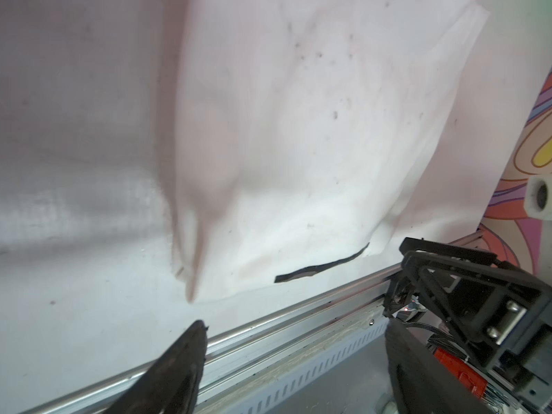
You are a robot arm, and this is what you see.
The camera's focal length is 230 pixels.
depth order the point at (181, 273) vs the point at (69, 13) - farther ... the point at (181, 273)
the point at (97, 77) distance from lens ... 3.8 inches
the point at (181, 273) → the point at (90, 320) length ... 1.8 inches
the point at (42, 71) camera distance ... 3.5 inches
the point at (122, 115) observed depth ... 4.1 inches
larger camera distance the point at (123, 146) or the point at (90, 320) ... the point at (90, 320)
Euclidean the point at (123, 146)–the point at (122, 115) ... 0.5 inches
